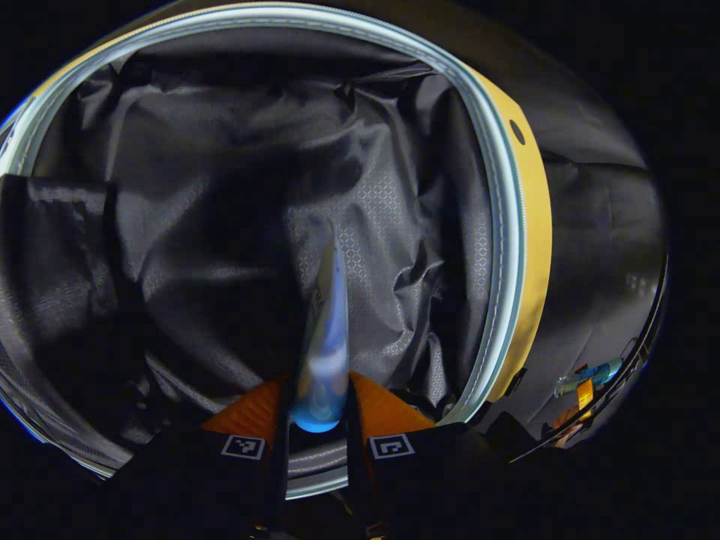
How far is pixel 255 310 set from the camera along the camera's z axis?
144mm

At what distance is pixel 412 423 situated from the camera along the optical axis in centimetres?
8.3

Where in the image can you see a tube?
(324, 338)

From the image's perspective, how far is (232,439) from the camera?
0.184ft

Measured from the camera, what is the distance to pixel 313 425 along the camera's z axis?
0.322 feet

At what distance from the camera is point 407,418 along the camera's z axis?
0.09 metres

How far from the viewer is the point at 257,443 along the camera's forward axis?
0.195ft
